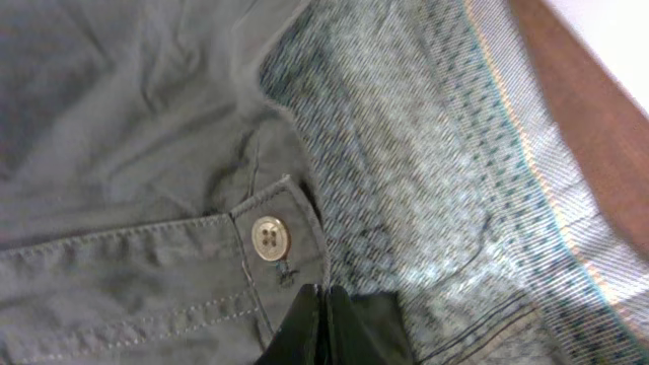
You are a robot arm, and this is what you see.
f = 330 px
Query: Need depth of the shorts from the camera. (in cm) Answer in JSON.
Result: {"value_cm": 14.0}
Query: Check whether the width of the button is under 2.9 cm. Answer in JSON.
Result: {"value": true}
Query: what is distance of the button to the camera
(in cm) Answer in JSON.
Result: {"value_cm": 13.3}
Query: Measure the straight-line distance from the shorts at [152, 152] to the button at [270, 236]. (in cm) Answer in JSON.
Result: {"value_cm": 6.2}
